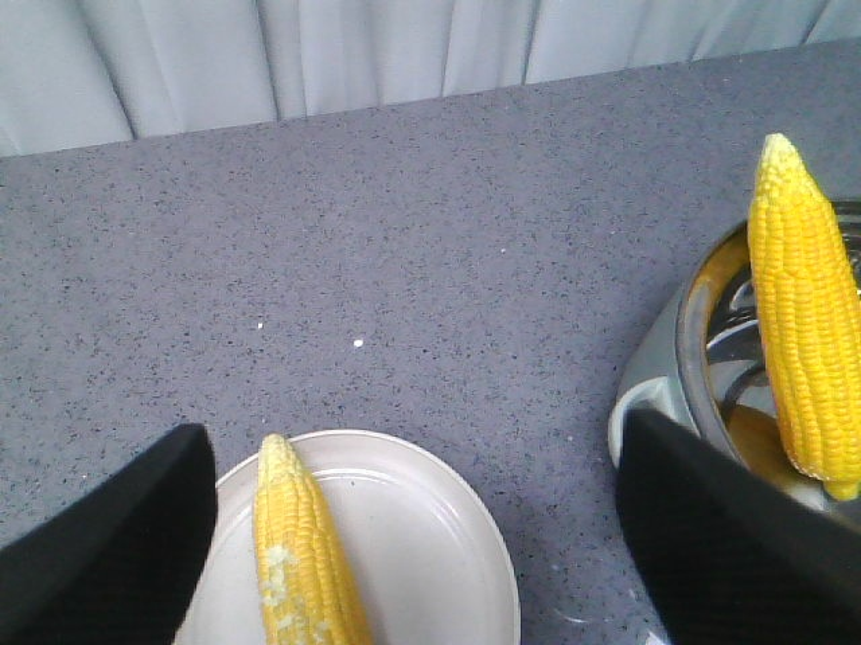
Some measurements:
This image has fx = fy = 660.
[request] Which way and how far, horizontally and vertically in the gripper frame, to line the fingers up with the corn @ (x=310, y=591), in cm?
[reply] left by 4.8 / down by 18.1
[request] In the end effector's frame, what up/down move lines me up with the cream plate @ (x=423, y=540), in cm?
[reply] down by 19.8
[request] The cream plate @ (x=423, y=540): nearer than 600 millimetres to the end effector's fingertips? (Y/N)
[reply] Y
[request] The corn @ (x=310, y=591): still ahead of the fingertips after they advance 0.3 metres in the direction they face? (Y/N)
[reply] N
